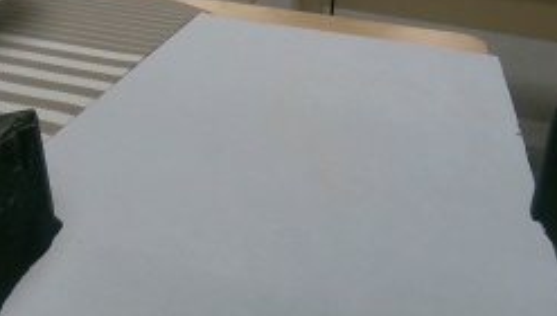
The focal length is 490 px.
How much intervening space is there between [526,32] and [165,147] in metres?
1.482

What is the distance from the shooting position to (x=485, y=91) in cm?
35.2

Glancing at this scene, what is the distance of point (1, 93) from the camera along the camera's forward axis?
0.306 metres

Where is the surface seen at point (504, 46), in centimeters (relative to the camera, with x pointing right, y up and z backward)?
(107.1, 53.4, -235.4)

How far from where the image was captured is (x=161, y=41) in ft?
1.277

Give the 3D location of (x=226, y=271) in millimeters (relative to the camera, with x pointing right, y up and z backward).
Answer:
(-22, -47, -202)

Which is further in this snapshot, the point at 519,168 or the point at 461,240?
the point at 519,168

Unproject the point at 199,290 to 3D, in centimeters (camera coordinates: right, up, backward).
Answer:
(-3.1, -5.2, -19.4)

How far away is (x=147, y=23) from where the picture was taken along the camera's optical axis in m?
0.418

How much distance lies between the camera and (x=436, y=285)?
8.05 inches

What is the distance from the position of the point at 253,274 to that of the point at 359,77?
199 mm

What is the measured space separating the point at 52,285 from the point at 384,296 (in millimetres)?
131

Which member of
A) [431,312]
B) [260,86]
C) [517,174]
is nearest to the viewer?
[431,312]

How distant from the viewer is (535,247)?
227 mm

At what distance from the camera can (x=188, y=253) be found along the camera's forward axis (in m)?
0.209

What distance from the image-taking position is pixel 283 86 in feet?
1.111

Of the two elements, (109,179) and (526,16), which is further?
(526,16)

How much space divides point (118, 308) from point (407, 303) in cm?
11.1

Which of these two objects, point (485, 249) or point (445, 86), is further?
point (445, 86)

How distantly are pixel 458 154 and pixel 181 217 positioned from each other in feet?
0.528

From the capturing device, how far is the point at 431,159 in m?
0.279

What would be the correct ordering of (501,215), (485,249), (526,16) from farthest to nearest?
(526,16), (501,215), (485,249)
